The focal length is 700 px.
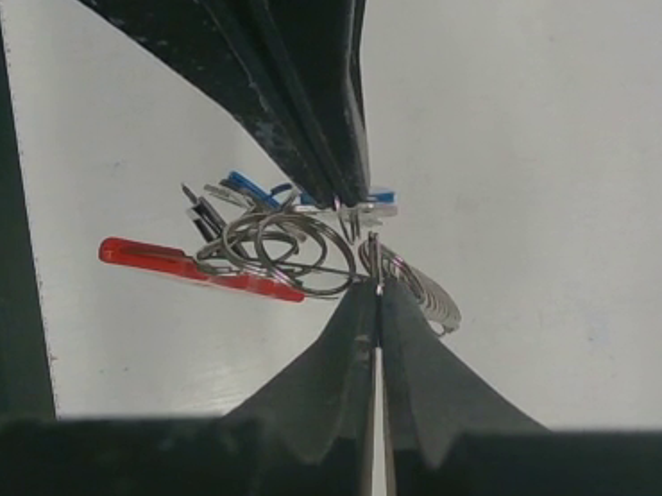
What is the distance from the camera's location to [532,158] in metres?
0.409

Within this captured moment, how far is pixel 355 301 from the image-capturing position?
0.131 meters

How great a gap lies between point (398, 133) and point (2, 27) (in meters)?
0.207

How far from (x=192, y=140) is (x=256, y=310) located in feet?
0.310

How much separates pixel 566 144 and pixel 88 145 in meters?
0.271

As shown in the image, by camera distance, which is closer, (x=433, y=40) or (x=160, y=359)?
(x=160, y=359)

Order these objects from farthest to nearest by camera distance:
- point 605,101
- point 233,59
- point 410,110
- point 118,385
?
point 605,101
point 410,110
point 118,385
point 233,59

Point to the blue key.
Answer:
(246,185)

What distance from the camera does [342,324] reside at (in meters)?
0.118

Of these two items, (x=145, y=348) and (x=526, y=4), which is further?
(x=526, y=4)

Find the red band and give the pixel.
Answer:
(190, 264)

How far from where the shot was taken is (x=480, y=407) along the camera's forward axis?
8.3 centimetres

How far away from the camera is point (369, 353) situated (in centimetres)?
10.5

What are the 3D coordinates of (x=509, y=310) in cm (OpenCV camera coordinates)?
(10.4, 3.7, 40.4)

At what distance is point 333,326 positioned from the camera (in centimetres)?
11.7

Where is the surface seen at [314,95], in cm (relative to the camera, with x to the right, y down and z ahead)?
(-0.3, -2.4, 10.9)

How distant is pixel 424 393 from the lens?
8.8 centimetres

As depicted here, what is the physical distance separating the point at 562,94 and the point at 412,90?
0.321 feet

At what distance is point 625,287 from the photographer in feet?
1.385
